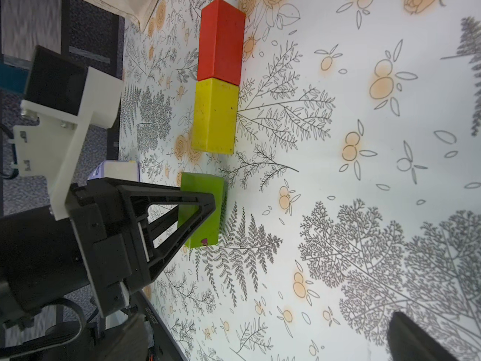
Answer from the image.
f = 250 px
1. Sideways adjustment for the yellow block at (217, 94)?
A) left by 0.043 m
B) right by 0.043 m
A
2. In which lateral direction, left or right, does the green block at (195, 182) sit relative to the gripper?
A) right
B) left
B
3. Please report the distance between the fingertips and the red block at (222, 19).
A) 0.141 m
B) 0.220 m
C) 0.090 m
B
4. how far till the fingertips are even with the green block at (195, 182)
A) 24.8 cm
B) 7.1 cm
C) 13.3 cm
C
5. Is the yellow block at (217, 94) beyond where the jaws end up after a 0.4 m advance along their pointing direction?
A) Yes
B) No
B
